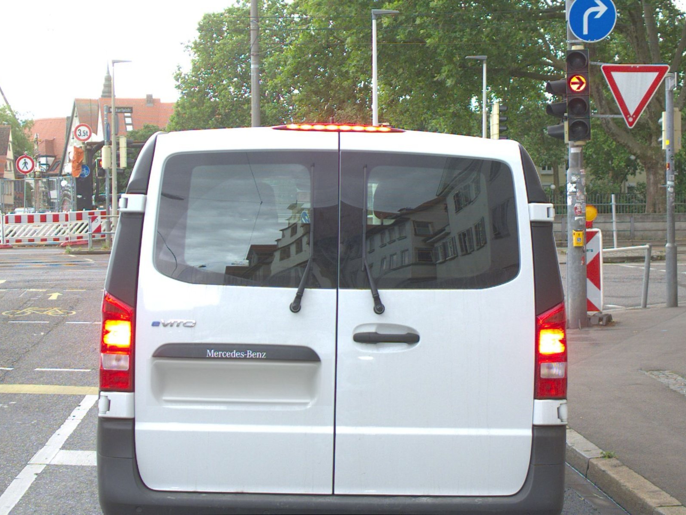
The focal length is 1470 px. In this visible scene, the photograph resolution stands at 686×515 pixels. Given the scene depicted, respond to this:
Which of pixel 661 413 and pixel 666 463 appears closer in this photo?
pixel 666 463

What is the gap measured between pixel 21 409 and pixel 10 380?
164 cm

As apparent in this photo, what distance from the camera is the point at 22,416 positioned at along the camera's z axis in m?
10.7

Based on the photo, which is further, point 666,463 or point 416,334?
point 666,463

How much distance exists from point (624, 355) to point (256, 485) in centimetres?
999

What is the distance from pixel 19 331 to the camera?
16.9 meters

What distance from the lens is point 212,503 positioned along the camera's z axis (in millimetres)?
5446

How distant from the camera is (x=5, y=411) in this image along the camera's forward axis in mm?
10860

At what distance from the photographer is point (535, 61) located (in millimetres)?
49243

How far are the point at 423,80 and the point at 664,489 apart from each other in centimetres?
4306

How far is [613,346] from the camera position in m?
16.0

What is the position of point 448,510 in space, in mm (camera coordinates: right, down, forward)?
(392, 935, 5488)

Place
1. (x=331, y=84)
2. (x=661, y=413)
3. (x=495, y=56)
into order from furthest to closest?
1. (x=331, y=84)
2. (x=495, y=56)
3. (x=661, y=413)

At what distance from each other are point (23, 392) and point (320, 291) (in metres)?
6.93

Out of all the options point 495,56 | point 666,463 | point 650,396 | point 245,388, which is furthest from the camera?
point 495,56

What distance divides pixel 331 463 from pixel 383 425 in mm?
240

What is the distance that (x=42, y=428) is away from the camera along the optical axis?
10202 millimetres

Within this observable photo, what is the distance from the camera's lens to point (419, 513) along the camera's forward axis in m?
5.50

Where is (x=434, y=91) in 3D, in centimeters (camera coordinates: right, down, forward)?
(329, -588, 5249)

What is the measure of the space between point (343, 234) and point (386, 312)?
323mm

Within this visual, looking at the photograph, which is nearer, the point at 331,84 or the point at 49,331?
the point at 49,331

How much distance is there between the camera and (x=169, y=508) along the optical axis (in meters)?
5.41

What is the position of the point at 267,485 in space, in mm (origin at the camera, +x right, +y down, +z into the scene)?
(-282, 839, 5457)
